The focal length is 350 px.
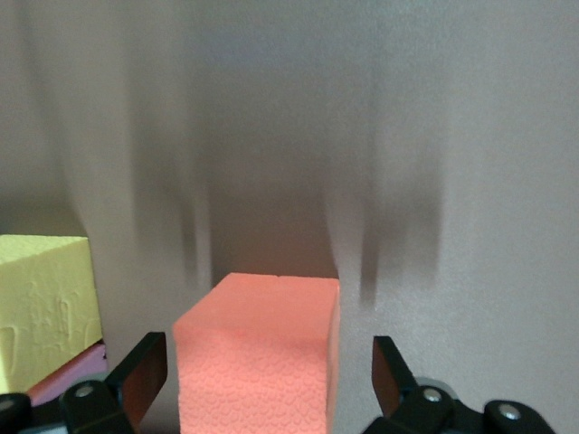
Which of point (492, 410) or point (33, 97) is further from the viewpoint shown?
point (33, 97)

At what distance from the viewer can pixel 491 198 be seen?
15.9 centimetres

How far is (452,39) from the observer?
149 mm

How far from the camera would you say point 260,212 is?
7.09 inches

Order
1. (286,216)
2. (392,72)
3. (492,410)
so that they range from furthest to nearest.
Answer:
(286,216), (392,72), (492,410)

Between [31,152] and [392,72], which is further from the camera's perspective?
[31,152]

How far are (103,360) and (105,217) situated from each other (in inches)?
3.58

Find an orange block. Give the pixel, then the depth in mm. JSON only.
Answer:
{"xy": [258, 353], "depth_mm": 119}

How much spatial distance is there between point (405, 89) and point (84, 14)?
163 mm

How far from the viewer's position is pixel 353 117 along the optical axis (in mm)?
163

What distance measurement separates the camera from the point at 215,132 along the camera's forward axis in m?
0.176

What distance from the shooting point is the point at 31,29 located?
18.1cm

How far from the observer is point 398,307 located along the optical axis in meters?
0.177

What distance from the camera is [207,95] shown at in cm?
17.3

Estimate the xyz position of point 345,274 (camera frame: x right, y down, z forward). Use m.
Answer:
(0.027, 0.027, 0.179)

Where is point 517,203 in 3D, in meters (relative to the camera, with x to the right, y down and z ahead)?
(0.102, -0.008, 0.158)

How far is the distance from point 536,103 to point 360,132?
0.245 feet

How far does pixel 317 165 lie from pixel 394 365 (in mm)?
94
